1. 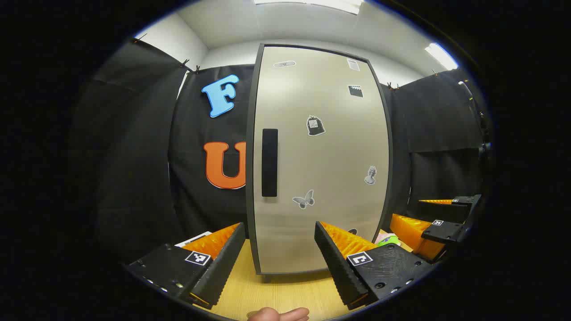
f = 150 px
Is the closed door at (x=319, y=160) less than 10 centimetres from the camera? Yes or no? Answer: No.
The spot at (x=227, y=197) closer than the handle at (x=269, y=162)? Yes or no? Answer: No.
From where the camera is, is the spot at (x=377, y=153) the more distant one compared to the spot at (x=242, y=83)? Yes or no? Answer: No.
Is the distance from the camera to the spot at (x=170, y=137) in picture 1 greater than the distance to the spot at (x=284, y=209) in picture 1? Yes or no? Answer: Yes.
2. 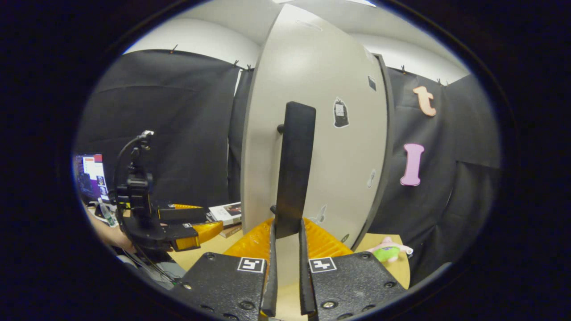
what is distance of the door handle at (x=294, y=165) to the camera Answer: 11.5 centimetres.
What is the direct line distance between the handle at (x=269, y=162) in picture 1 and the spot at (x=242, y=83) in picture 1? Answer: 79.4 centimetres.
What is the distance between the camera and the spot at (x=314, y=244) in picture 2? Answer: 8.8 centimetres.
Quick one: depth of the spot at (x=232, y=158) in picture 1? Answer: 72.8 centimetres.
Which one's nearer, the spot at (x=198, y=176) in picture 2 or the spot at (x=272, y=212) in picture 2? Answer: The spot at (x=272, y=212) in picture 2.
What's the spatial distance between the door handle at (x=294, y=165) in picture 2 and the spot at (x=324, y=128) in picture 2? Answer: 7.5 centimetres.
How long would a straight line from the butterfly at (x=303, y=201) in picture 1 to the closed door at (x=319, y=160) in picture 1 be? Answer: 10.5 centimetres.
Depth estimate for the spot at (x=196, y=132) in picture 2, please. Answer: 69.7 centimetres.
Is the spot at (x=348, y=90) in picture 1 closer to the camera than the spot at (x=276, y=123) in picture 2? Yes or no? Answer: No.
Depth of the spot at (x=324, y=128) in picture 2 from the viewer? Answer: 15.8 centimetres.
